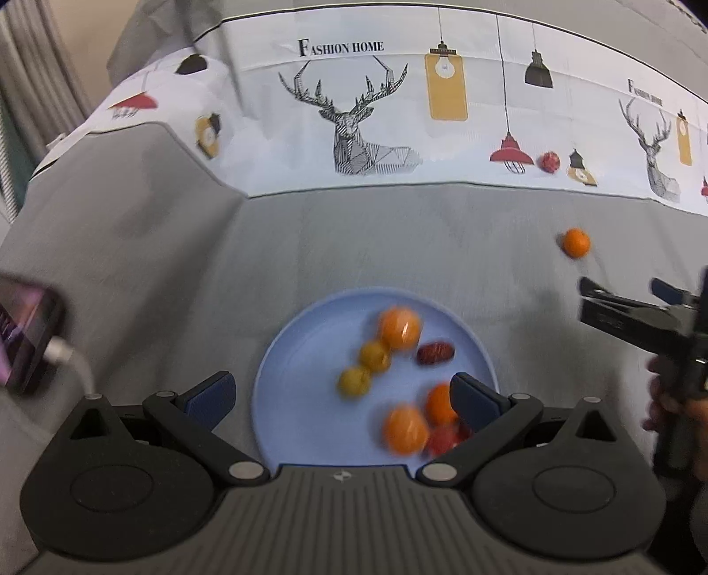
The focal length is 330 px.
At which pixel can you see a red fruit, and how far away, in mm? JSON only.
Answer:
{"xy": [444, 439], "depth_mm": 226}

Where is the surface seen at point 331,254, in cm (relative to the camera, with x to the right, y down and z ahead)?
(-1.5, -4.4, 36.0)

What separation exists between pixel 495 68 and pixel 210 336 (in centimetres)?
54.6

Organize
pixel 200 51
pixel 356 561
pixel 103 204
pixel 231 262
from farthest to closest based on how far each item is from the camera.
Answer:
pixel 200 51
pixel 231 262
pixel 103 204
pixel 356 561

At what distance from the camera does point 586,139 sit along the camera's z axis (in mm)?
414

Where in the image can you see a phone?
(22, 336)

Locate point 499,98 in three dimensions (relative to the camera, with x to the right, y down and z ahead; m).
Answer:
(0.242, -0.307, 0.408)

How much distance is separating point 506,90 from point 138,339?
579mm

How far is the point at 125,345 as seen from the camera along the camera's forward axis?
0.205 meters

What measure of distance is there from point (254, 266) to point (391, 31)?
0.401m

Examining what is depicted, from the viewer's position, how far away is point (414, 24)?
0.362 meters

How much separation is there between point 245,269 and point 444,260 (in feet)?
0.718

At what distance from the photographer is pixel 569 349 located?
0.275 m

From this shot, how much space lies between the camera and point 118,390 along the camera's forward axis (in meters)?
0.193

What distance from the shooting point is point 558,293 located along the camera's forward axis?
0.315m

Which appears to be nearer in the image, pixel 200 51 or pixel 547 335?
pixel 547 335

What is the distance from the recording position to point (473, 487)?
0.054 meters

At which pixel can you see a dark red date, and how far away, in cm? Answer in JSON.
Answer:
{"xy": [436, 353], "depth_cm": 27.3}

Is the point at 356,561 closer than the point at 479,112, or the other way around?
the point at 356,561

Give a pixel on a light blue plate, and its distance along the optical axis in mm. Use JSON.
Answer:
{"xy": [301, 354], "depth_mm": 284}

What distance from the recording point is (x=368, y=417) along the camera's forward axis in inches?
10.14
